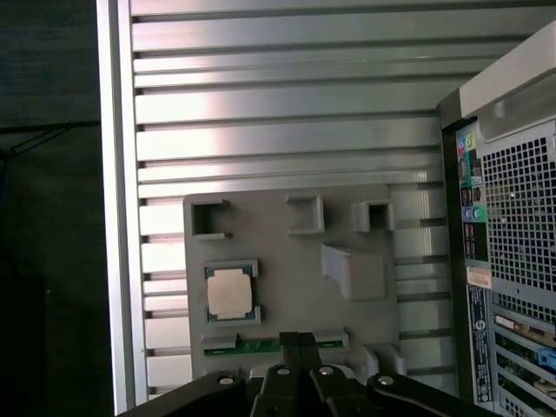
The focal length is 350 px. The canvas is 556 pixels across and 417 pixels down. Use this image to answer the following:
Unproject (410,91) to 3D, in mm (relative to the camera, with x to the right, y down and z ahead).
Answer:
(147, -132, 375)

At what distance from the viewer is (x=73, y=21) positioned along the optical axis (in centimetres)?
122.7

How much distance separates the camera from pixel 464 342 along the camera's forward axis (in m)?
0.351

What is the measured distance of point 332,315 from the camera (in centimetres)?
36.0

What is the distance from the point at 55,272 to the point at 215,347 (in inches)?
43.31

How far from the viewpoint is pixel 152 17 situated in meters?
0.375

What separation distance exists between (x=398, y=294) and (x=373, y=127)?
181 mm

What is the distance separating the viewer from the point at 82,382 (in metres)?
1.168

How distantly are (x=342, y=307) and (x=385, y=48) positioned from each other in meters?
0.285

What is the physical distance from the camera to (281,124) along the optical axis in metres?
0.371

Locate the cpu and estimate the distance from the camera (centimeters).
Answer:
(228, 292), 34.3 centimeters

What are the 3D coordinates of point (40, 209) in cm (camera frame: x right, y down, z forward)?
(-82.1, -0.8, 118.7)

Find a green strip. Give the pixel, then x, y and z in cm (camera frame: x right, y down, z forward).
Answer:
[261,347], at (-1.4, 13.3, 34.0)

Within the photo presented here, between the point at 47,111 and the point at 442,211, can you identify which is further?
the point at 47,111

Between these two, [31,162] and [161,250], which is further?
[31,162]

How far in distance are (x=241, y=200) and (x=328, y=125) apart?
124mm

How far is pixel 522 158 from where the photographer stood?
26.5 cm

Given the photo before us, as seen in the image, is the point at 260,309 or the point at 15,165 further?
the point at 15,165

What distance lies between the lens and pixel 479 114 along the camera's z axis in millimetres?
307
